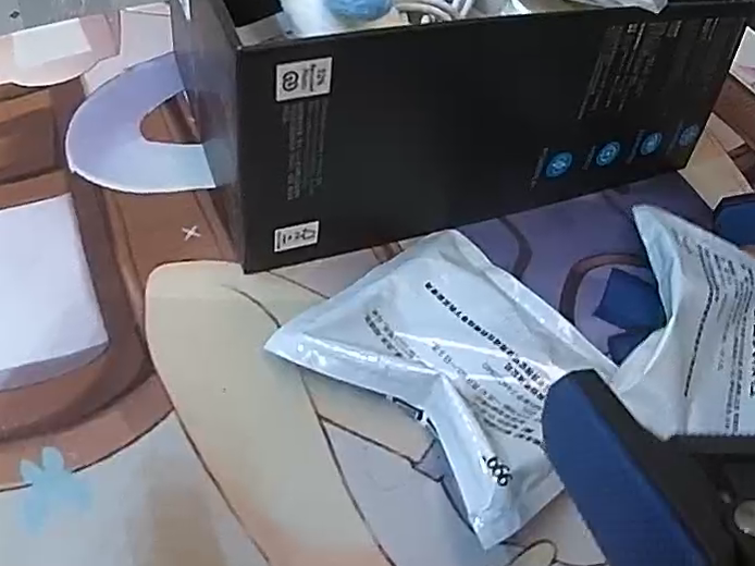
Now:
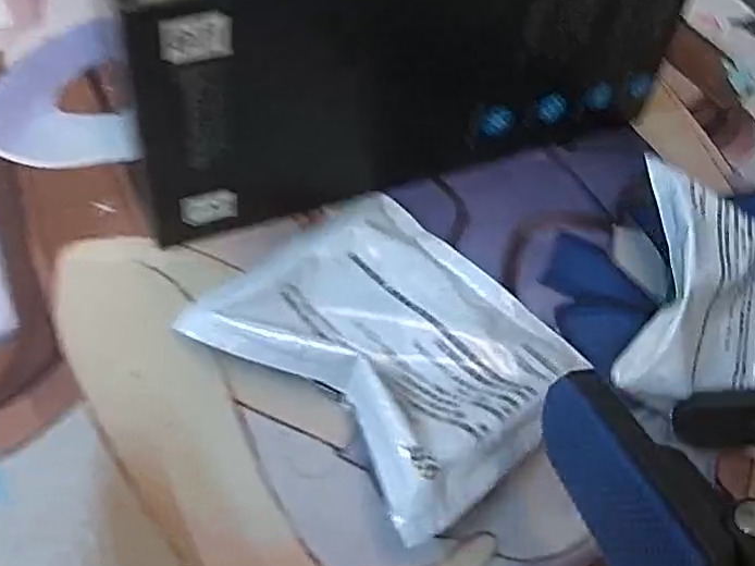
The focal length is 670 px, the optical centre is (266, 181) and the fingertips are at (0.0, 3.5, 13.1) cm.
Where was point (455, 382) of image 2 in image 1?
[520, 401]
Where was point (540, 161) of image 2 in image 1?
[595, 203]
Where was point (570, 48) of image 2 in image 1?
[626, 98]
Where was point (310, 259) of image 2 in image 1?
[389, 287]
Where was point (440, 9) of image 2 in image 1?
[512, 59]
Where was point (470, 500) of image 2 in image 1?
[537, 508]
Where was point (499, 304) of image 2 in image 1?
[558, 332]
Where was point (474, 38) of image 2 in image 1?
[541, 87]
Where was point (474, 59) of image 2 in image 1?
[540, 106]
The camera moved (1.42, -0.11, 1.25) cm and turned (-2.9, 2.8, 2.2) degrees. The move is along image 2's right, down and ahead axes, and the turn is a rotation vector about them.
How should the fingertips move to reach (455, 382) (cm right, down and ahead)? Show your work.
In image 1: (520, 401)
Lens distortion: too large to triangulate
Depth by eye ≈ 14.2 cm
Right of the camera ≈ 4.3 cm
Down from the camera ≈ 4.5 cm
Offset = (right, down, depth) − fingertips = (4.3, 4.5, 14.2) − (0.0, 3.5, 13.1) = (4.3, 1.0, 1.1) cm
Between the fingers? maybe
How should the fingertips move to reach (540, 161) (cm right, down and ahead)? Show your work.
In image 1: (595, 203)
Lens distortion: too large to triangulate
Depth by eye ≈ 20.3 cm
Right of the camera ≈ 8.8 cm
Down from the camera ≈ -0.6 cm
Offset = (right, down, depth) − fingertips = (8.8, -0.6, 20.3) − (0.0, 3.5, 13.1) = (8.8, -4.1, 7.2) cm
Between the fingers? no
